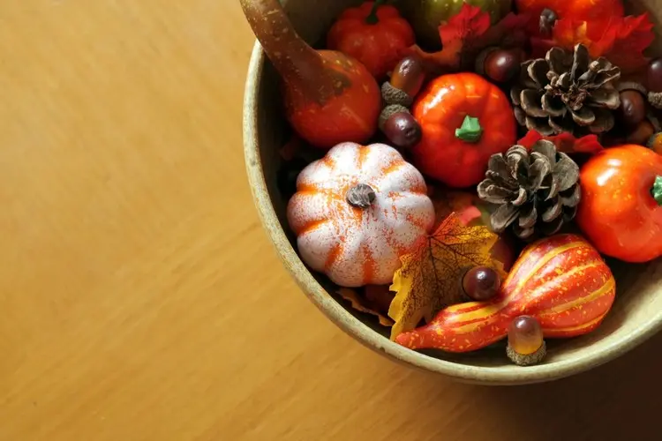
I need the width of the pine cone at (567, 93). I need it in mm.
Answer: 61
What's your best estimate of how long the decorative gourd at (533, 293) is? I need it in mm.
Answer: 119
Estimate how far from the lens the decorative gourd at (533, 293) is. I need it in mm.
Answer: 590
